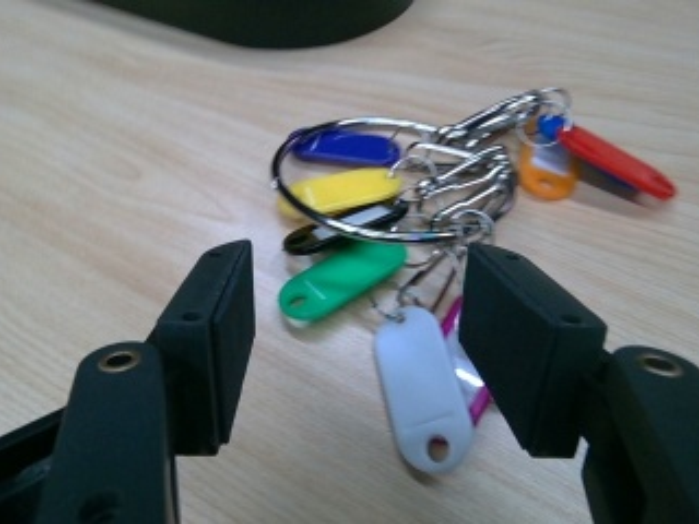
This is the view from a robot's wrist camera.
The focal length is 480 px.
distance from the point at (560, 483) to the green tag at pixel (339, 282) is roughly 8.3 centimeters
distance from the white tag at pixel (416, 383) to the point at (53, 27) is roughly 27.8 centimeters
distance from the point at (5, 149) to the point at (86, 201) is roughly 5.7 centimeters
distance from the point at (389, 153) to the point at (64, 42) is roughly 19.6 centimeters
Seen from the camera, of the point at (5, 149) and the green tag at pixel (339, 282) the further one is the point at (5, 149).
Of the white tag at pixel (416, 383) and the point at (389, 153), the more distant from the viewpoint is the point at (389, 153).
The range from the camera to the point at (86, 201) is 18.4 centimeters.
